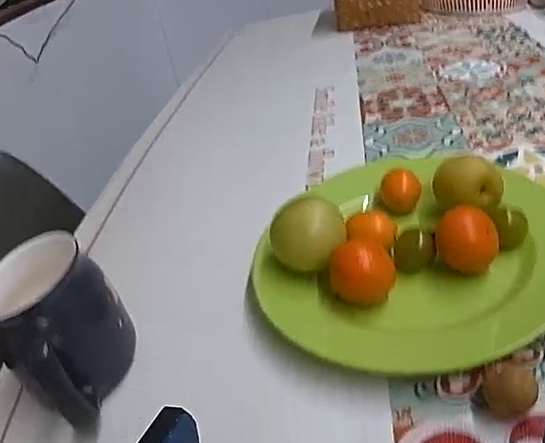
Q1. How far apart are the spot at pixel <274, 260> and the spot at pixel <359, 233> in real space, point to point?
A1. approximately 60 mm

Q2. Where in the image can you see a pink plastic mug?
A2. I can't tell, because I don't see any pink plastic mug.

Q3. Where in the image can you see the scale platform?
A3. I'd need a view that shows the scale platform, and this one doesn't.

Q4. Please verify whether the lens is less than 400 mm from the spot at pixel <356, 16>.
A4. no

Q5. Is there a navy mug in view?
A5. yes

